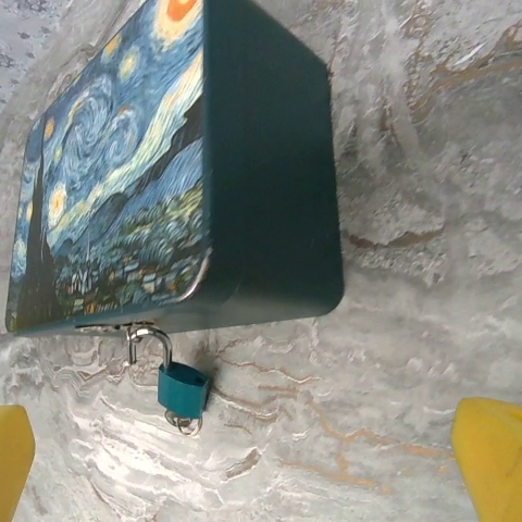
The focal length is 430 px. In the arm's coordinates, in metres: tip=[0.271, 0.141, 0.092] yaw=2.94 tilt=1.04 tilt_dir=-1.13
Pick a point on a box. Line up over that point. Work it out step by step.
Box: at (269, 163)
Where the gripper would land: (406, 410)
Error right in the picture ~ -0.013 m
Error up in the picture ~ 0.082 m
Picture right, in the arm's axes = (cos(yaw), sin(yaw)) = (cos(2.94), sin(2.94)) = (-0.980, 0.200)
Picture up, in the arm's axes = (-sin(yaw), cos(yaw)) = (-0.200, -0.980)
Move = error right * picture right + error up * picture up = -0.013 * (-0.980, 0.200) + 0.082 * (-0.200, -0.980) = (-0.004, -0.083) m
Target = tip + move = (0.271, 0.141) + (-0.004, -0.083) = (0.267, 0.058) m
Distance to move = sqrt((-0.004)**2 + (-0.083)**2) = 0.083 m
Already lined up (within 0.02 m)? 0.083 >= 0.02, so no
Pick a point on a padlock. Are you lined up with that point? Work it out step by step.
Padlock: at (181, 386)
Where the gripper would land: (406, 410)
Error right in the picture ~ -0.098 m
Error up in the picture ~ 0.012 m
Picture right, in the arm's axes = (cos(yaw), sin(yaw)) = (cos(2.94), sin(2.94)) = (-0.980, 0.200)
Picture up, in the arm's axes = (-sin(yaw), cos(yaw)) = (-0.200, -0.980)
Move = error right * picture right + error up * picture up = -0.098 * (-0.980, 0.200) + 0.012 * (-0.200, -0.980) = (0.094, -0.031) m
Target = tip + move = (0.271, 0.141) + (0.094, -0.031) = (0.365, 0.110) m
Distance to move = sqrt(0.094**2 + (-0.031)**2) = 0.099 m
Lined up (within 0.02 m)? 0.099 >= 0.02, so no
